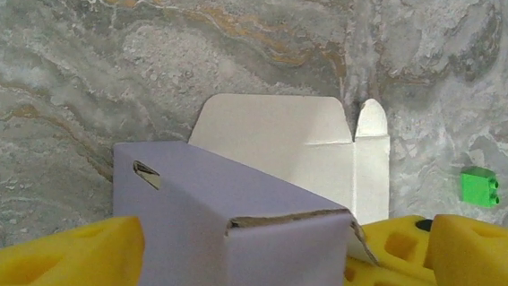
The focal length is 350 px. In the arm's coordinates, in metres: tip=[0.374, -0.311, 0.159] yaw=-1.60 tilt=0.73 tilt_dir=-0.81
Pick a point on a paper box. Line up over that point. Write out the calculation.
Paper box: at (295, 138)
Where the gripper would land: (285, 235)
Gap right in the image ~ 0.096 m
Gap up in the image ~ 0.018 m
Image right, in the arm's axes = (cos(yaw), sin(yaw)) = (cos(-1.60), sin(-1.60)) = (-0.029, -1.000)
Image up, in the arm's axes = (-sin(yaw), cos(yaw)) = (1.000, -0.029)
Move = gap right * image right + gap up * image up = 0.096 * (-0.029, -1.000) + 0.018 * (1.000, -0.029) = (0.015, -0.097) m
New position = tip + move = (0.374, -0.311) + (0.015, -0.097) = (0.389, -0.408) m
Length of the move = sqrt(0.015**2 + (-0.097)**2) = 0.098 m
Lined up already (within 0.02 m)? 0.098 >= 0.02, so no
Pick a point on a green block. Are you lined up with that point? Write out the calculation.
Green block: at (479, 184)
Where the gripper would land: (285, 235)
Gap right in the image ~ 0.309 m
Gap up in the image ~ -0.035 m (measured in the arm's xy plane; from this camera angle, the point appears above the landing spot)
Image right, in the arm's axes = (cos(yaw), sin(yaw)) = (cos(-1.60), sin(-1.60)) = (-0.029, -1.000)
Image up, in the arm's axes = (-sin(yaw), cos(yaw)) = (1.000, -0.029)
Move = gap right * image right + gap up * image up = 0.309 * (-0.029, -1.000) + (-0.035) * (1.000, -0.029) = (-0.044, -0.308) m
New position = tip + move = (0.374, -0.311) + (-0.044, -0.308) = (0.330, -0.619) m
Length of the move = sqrt((-0.044)**2 + (-0.308)**2) = 0.311 m
Lined up (within 0.02 m)? 0.311 >= 0.02, so no
